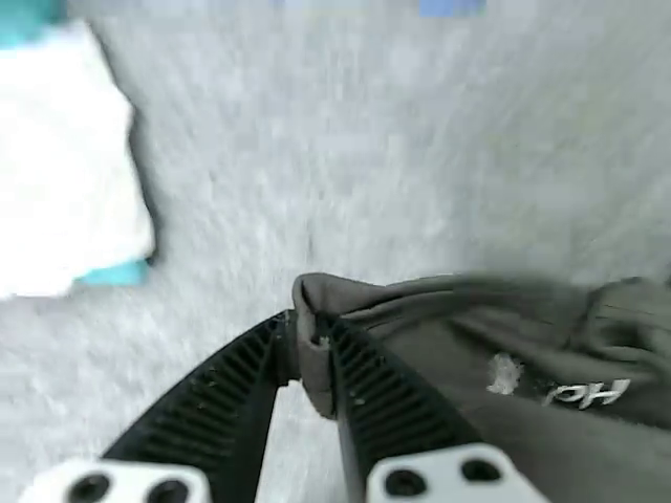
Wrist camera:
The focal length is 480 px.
distance camera to the point at (437, 102):
9 inches
distance camera to the point at (261, 80):
9 inches
distance camera to the point at (300, 176):
9 inches
distance camera to the point at (617, 83):
9 inches
distance camera to the point at (239, 57):
9 inches
distance camera to the point at (667, 217):
10 inches
